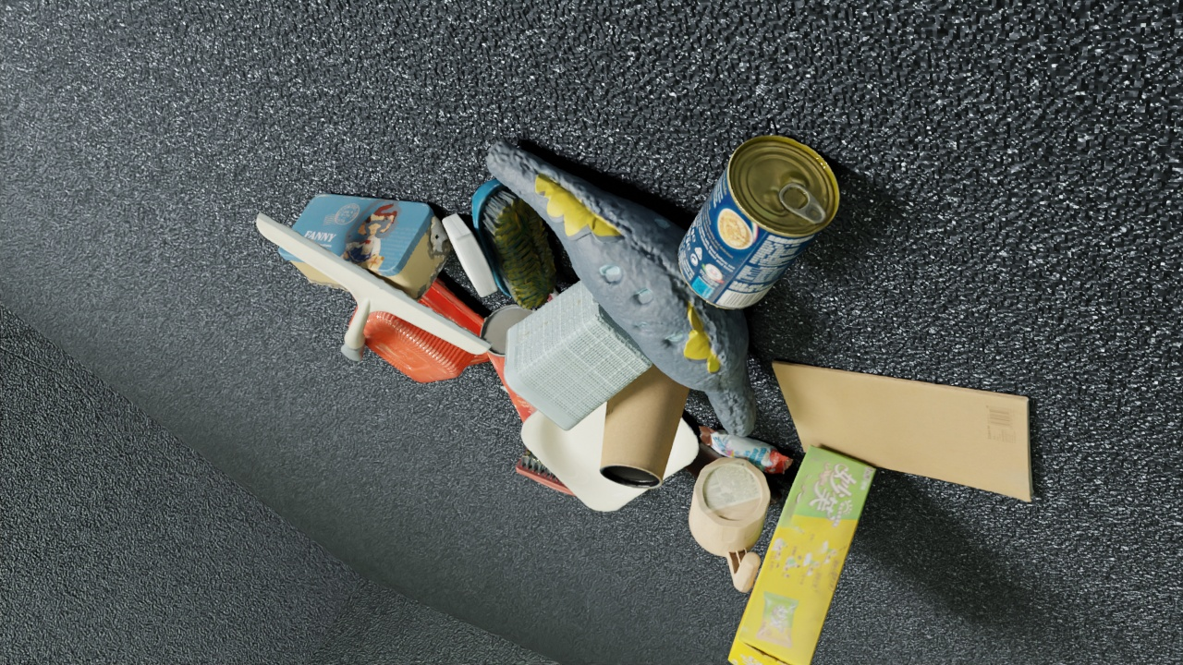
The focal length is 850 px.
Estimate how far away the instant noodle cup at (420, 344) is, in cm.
98.9
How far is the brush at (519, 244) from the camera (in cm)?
76.7
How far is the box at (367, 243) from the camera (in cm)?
86.4
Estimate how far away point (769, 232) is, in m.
0.55
